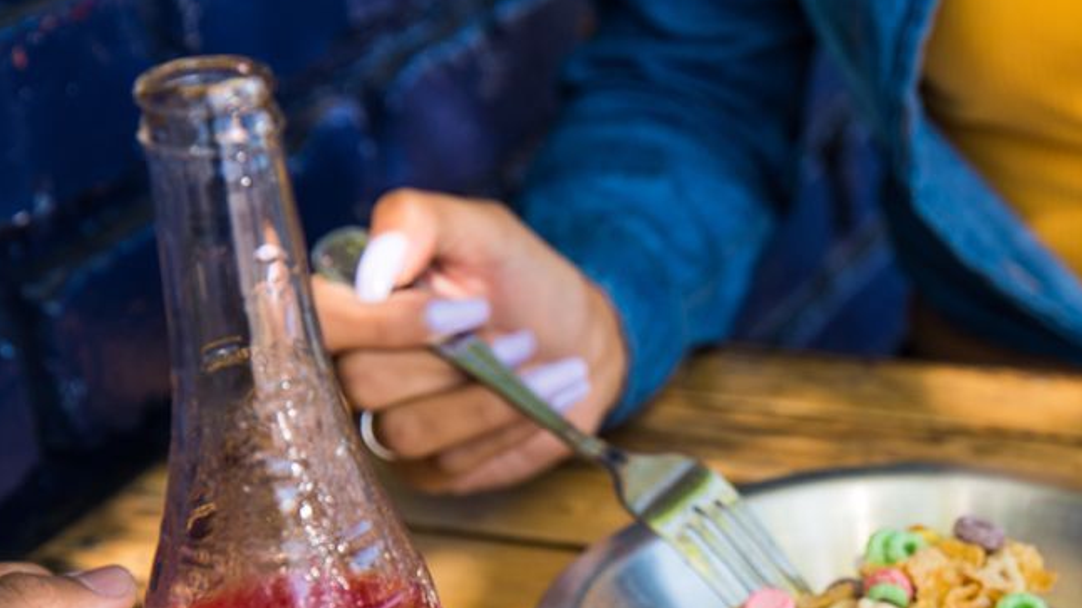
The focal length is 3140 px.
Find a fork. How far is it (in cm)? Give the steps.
Location: (635, 476)
Edge pixels: (319, 243), (804, 593)
Size in the image = sqrt((804 - 319)^2 + (593 - 243)^2) = 598 px
Real size: about 16.4 cm
Distance = focal length * real size / size in the image = 3140 * 16.4 / 598 = 86.1 cm
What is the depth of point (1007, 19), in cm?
103.5
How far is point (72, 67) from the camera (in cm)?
94.3
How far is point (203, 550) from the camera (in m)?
0.625
